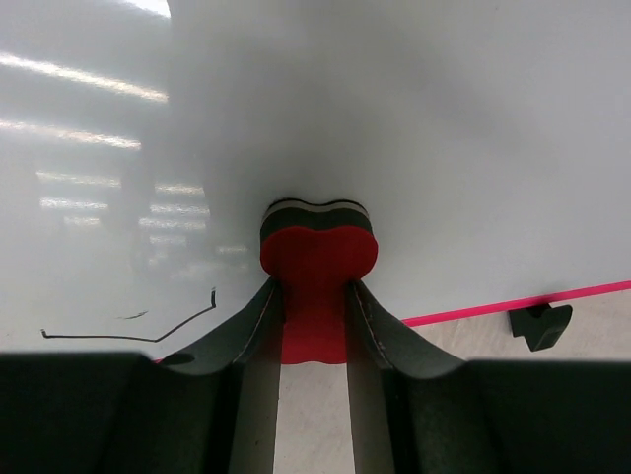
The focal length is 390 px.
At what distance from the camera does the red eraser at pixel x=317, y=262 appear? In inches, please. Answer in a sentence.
It's about 5.3 in away.
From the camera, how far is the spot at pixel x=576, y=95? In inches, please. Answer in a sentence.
The depth is 5.1 in.
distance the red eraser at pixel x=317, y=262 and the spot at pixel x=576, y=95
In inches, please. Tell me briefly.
Approximately 4.1 in.
